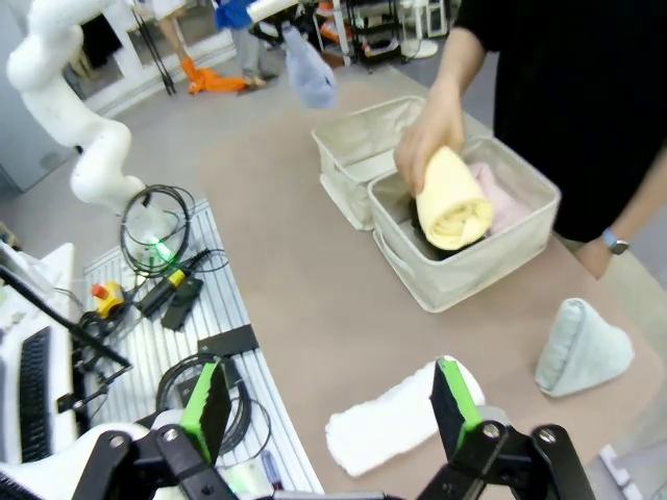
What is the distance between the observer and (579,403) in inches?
18.80

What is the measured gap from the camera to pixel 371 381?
0.579m

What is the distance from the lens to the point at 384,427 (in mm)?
466

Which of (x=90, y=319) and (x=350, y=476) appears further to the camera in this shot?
(x=90, y=319)

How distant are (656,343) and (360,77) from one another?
279.0 centimetres

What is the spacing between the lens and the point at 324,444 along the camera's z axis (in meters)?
0.532

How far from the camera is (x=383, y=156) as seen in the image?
2.911ft

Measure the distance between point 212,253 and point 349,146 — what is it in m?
0.473

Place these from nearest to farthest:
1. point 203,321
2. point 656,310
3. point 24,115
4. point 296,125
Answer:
point 203,321, point 296,125, point 656,310, point 24,115

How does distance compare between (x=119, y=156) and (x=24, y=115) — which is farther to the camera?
(x=24, y=115)

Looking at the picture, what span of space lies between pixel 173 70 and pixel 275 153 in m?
3.457

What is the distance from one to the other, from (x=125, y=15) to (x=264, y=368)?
395.2cm

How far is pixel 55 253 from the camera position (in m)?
1.089

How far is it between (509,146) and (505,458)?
803 millimetres

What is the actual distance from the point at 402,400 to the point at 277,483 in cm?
33.0

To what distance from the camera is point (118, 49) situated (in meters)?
3.082

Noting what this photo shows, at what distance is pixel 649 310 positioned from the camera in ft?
4.283

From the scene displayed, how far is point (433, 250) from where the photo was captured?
699 mm

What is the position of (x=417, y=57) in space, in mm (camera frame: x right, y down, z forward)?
(732, -1782, 2976)

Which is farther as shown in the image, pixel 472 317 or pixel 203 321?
pixel 203 321

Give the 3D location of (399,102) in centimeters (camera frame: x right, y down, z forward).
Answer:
(15.3, -36.8, 83.1)

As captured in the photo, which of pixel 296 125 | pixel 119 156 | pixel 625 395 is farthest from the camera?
pixel 296 125

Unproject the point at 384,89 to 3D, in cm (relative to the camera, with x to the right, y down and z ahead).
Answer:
(37.8, -130.1, 268.8)
